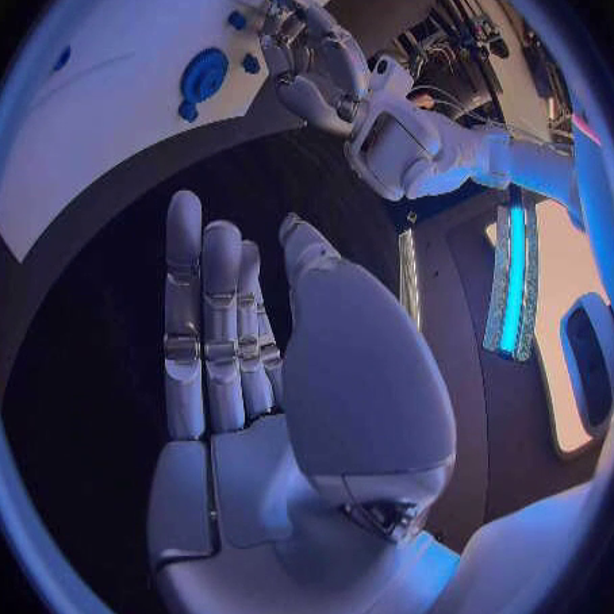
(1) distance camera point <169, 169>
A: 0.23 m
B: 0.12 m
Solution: A
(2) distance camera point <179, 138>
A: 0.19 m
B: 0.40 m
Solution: A
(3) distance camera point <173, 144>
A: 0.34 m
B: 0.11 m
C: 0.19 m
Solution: C
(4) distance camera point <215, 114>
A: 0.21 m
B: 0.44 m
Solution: A
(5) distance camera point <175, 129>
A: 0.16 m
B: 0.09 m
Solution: A
